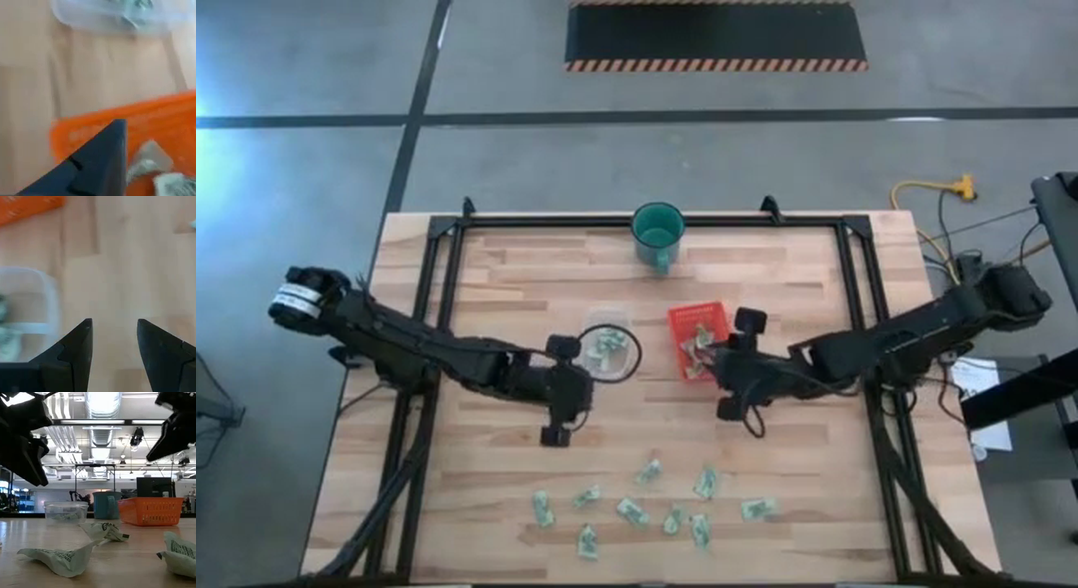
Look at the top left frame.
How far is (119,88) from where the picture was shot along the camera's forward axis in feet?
0.904

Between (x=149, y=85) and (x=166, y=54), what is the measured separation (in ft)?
0.151

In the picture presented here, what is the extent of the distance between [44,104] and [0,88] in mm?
35

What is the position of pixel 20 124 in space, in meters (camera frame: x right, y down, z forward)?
(-0.056, 0.019, 0.237)

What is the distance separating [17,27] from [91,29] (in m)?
0.066

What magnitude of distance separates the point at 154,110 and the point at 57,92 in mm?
83

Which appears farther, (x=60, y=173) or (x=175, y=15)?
(x=175, y=15)

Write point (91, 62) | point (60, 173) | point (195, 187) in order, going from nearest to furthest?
point (60, 173), point (195, 187), point (91, 62)

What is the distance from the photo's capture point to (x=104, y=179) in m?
0.066

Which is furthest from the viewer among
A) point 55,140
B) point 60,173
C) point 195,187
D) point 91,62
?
point 91,62

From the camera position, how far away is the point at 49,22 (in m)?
0.283

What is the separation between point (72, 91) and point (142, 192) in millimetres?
98

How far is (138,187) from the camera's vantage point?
0.235 m

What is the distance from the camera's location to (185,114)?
0.252 m

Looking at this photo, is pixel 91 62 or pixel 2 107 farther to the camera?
pixel 91 62

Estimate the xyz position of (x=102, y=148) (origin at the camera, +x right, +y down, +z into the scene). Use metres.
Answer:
(0.001, 0.013, 0.081)

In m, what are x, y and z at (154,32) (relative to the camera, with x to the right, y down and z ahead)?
(0.060, -0.068, 0.314)

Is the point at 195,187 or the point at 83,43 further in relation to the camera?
the point at 83,43

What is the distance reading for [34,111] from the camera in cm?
24.4

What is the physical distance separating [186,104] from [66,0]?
0.439 ft

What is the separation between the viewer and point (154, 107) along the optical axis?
0.702ft

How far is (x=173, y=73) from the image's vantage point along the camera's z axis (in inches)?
11.87

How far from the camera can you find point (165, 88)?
0.955ft
